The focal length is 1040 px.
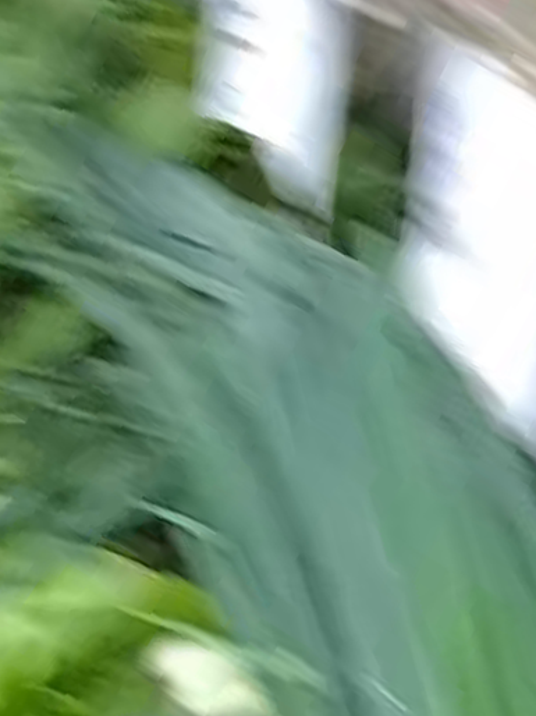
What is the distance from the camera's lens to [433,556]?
1.304 ft

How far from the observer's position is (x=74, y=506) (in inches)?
22.32

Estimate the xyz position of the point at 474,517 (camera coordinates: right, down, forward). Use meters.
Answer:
(0.080, 0.062, 0.405)

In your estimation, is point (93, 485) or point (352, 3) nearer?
point (352, 3)

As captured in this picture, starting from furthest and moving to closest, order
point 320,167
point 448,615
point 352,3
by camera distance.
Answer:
point 320,167 → point 352,3 → point 448,615

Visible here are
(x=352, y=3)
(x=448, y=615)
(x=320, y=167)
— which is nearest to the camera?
(x=448, y=615)

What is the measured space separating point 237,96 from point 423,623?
306 millimetres

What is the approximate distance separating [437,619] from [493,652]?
0.077 feet

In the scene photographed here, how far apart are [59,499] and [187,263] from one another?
149 mm

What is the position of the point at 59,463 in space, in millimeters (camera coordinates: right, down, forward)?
(-117, 59, 584)

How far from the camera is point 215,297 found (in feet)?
1.705

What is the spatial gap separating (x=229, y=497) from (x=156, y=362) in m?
0.091

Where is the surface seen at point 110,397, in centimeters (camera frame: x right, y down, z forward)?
(-8.2, 2.1, 54.4)

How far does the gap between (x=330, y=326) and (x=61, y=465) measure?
0.648 ft

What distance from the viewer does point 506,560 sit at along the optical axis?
39.3cm

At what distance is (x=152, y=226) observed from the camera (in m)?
0.556

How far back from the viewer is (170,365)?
0.521m

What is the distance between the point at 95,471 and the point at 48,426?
0.041 meters

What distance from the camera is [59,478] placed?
1.904 ft

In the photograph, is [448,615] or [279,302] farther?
[279,302]

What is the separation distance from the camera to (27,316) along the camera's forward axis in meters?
0.610

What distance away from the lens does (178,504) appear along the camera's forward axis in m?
0.504
